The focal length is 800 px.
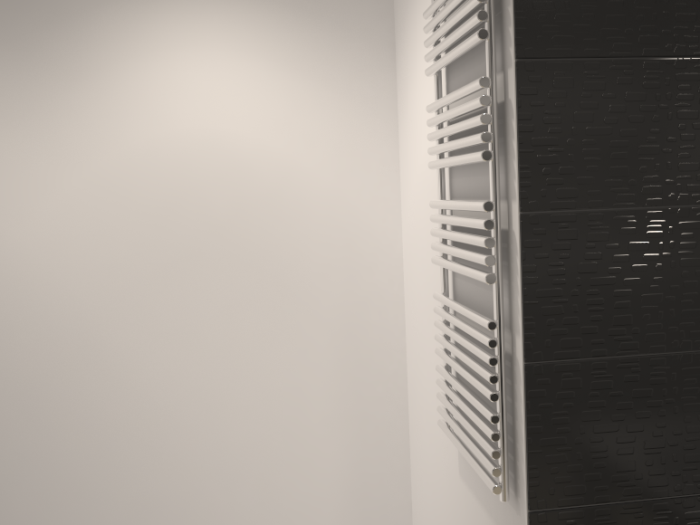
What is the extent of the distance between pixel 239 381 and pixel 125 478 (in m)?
0.47

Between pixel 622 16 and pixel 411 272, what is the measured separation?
3.99ft

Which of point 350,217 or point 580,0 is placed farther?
point 350,217

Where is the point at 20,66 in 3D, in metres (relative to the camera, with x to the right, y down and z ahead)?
(-1.01, -0.60, 2.47)

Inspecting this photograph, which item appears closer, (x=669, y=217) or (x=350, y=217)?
(x=669, y=217)

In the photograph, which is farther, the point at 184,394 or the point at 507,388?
the point at 184,394

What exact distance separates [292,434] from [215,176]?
87 cm

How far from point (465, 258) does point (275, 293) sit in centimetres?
107

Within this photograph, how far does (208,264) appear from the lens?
8.48 ft

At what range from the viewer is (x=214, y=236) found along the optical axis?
8.46 feet

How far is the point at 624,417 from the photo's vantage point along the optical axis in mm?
1521

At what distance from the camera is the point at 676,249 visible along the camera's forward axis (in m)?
1.51

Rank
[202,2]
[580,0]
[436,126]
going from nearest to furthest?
[580,0], [436,126], [202,2]

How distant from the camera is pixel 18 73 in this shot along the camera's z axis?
2.47 m

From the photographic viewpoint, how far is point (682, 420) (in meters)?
1.53

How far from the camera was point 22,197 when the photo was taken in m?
2.50

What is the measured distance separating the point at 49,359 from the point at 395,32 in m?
1.51

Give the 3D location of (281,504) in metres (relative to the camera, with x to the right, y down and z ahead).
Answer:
(-0.22, 0.79, 2.68)

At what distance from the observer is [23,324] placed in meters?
2.53

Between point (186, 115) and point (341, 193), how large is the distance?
1.81 feet

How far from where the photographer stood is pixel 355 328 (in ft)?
8.72

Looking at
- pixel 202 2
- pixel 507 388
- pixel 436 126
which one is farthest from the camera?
pixel 202 2

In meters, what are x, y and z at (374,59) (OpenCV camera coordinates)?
(0.08, -0.66, 2.59)
